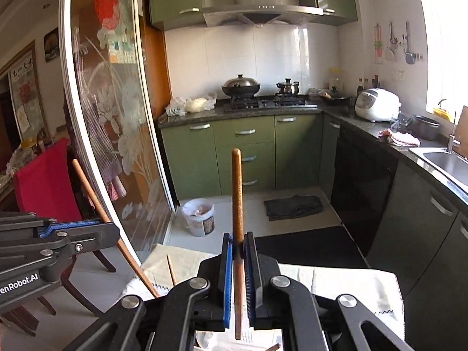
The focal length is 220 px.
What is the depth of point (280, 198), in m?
1.942
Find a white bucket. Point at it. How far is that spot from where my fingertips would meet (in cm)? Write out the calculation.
Where the fingertips would meet: pixel (236, 248), depth ≈ 12.9 cm
White bucket: pixel (198, 217), depth ≈ 150.9 cm
Forward = object depth - fingertip depth = 150.9 - 12.9 = 138.0 cm
Right of the fingertips ≈ -25.3 cm
Down from the fingertips ≈ 16.4 cm
Distance = √(forward² + right² + down²) = √(138.0² + (-25.3)² + 16.4²) = 141.3 cm
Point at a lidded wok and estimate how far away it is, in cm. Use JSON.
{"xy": [241, 86], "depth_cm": 158.8}
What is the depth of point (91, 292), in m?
1.135
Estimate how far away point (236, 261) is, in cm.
12.0
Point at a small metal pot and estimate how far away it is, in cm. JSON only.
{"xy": [287, 86], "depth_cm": 167.4}
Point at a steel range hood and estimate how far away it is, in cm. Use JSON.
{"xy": [257, 3], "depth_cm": 118.2}
